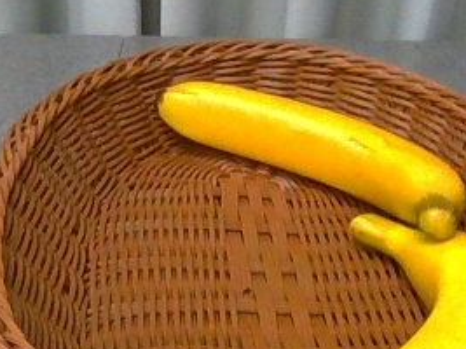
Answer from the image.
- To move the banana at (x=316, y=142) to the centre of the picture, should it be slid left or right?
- left
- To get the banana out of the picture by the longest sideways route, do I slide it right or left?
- left
